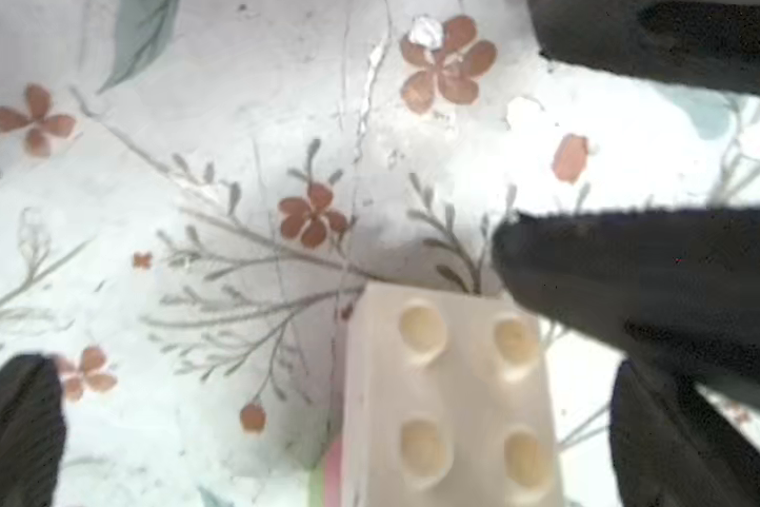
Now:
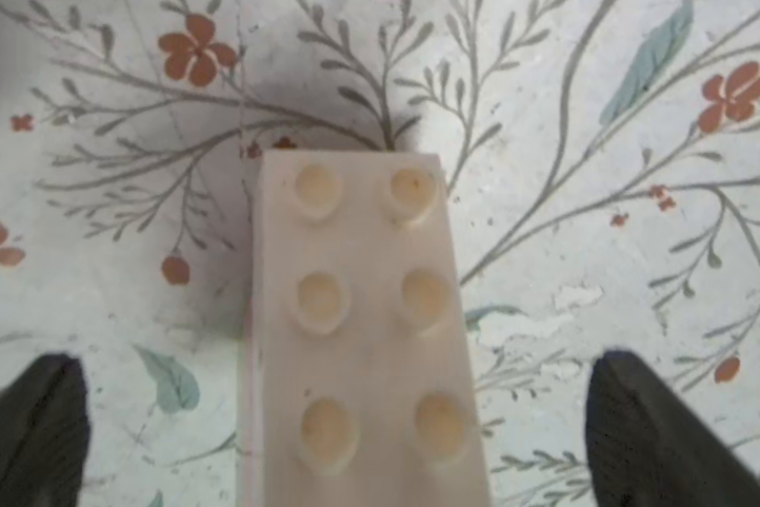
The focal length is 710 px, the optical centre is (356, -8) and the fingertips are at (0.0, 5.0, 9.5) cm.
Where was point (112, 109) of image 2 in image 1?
[225, 258]
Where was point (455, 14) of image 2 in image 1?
[556, 212]
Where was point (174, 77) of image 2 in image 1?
[287, 236]
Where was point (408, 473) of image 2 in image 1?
out of view
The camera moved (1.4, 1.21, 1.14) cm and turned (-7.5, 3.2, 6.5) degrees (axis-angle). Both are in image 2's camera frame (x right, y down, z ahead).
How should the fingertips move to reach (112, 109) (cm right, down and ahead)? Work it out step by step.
In image 1: (225, 258)
Lens distortion: small
Without the rotation = (225, 258) rotated by (7.5, -3.2, -6.5) degrees = (215, 173)
Parallax in x = 215 - 112 = 103 px
Pixels from centre = 215 - 356 = -141 px
Depth = (focal length · move right - pixels from centre · move ahead) / parallax = (710 · 1.4 - (-141) · 1.14) / 103 = (994 - (-160.74)) / 103 = 1154.74 / 103 = 11.2 cm
Right of the camera ≈ -3.9 cm
Down from the camera ≈ 1.7 cm
From the fingertips = (right, down, depth) - fingertips = (-3.9, 1.7, 11.2) - (0.0, 5.0, 9.5) = (-3.9, -3.3, 1.7) cm
Would closing now pinch that exact spot? no
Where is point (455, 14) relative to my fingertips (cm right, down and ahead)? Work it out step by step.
In image 1: (556, 212)
Lens distortion: small, but non-square pixels can throw off triangulation
Depth ≈ 11.6 cm
Right of the camera = (x - centre x) · depth / focal length = (455 - 356) · 11.6 / 710 = 1.6 cm
Down from the camera = (y - centre y) · depth / focal length = (14 - (-8)) · 11.6 / 710 = 0.4 cm
From the fingertips = (right, down, depth) - fingertips = (1.6, 0.4, 11.6) - (0.0, 5.0, 9.5) = (1.6, -4.6, 2.1) cm
Would closing now pinch that exact spot? no
